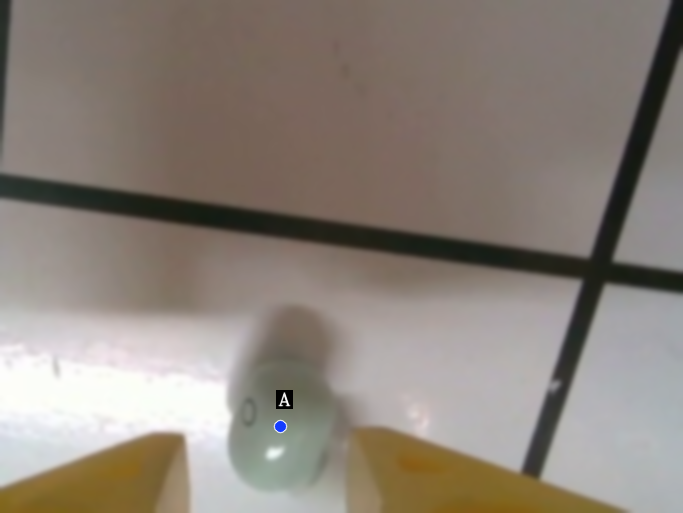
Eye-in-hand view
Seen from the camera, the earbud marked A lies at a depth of 10.6 centimetres.
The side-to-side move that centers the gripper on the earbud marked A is 0.2 centimetres right.
